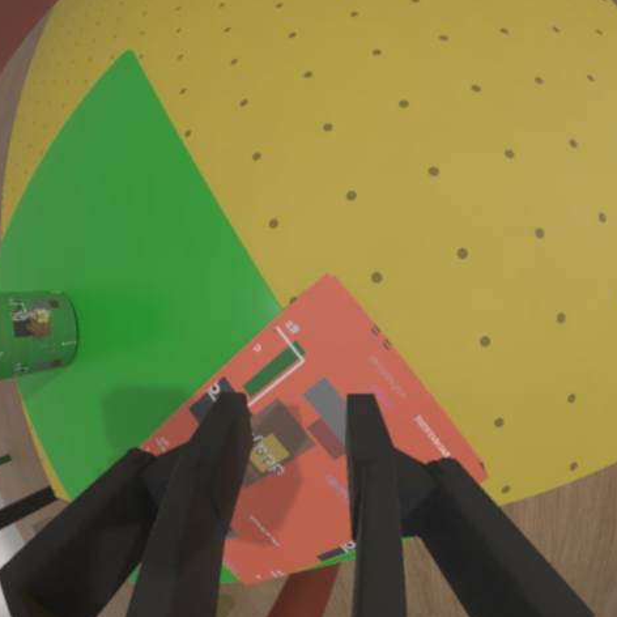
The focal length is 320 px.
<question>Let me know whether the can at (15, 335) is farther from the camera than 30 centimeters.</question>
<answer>no</answer>
